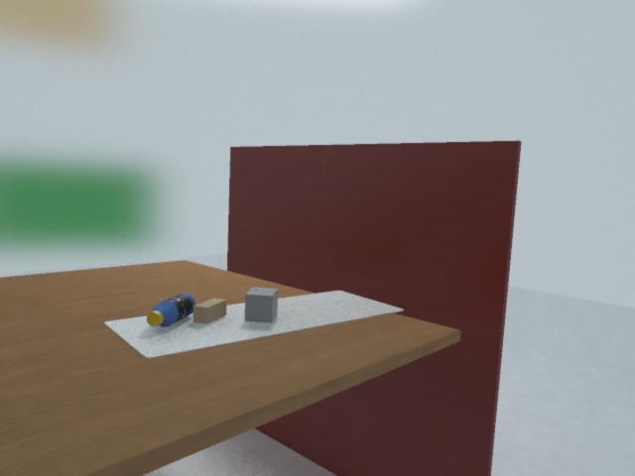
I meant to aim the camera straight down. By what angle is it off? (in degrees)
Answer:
roughly 84 deg
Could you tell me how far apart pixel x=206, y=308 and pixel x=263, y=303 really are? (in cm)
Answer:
roughly 12.5 cm
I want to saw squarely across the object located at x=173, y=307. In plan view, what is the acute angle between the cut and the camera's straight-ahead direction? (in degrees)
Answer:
roughly 78 deg
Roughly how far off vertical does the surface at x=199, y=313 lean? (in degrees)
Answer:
roughly 0 deg
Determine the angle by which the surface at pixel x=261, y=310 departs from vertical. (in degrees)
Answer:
roughly 0 deg
